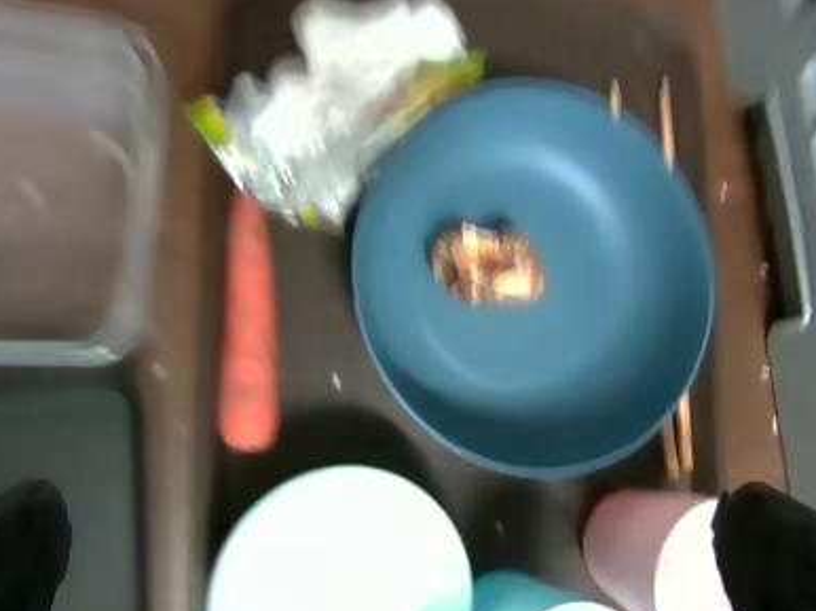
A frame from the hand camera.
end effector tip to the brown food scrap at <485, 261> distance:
284 millimeters
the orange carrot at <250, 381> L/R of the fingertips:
left
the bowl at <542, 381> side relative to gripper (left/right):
right
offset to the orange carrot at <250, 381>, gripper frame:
left: 71 millimeters, then down: 119 millimeters, then forward: 204 millimeters
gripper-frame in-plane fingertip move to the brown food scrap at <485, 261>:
right: 47 millimeters, then down: 84 millimeters
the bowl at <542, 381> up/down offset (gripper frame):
down: 156 millimeters
